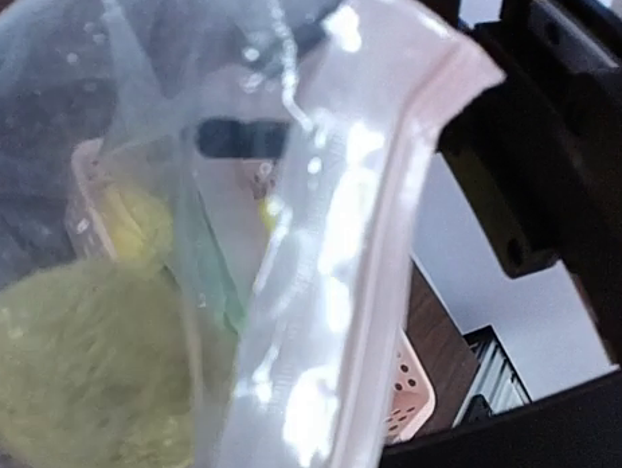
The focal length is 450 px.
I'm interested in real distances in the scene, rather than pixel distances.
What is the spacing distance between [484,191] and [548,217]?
0.022m

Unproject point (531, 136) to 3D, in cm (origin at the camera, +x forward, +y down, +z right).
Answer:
(10.5, -2.5, 5.6)

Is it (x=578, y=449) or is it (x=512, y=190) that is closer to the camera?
(x=578, y=449)

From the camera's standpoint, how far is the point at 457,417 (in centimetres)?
50.9

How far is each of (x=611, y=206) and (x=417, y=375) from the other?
0.323 m

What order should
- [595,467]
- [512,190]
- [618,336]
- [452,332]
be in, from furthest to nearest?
[452,332]
[512,190]
[618,336]
[595,467]

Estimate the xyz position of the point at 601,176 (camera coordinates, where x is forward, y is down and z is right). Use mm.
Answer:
(80, -13, 60)

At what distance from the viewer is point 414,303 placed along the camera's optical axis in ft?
1.808

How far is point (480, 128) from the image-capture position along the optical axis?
4.98 inches

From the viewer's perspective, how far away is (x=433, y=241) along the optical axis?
60.9 cm

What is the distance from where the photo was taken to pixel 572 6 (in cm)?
8.8

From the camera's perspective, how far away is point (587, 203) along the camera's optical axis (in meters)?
0.088

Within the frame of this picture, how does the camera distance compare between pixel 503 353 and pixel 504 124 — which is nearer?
pixel 504 124

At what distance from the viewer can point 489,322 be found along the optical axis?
24.91 inches

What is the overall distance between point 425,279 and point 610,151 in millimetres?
532

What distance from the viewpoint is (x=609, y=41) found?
3.19 inches

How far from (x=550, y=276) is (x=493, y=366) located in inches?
6.23

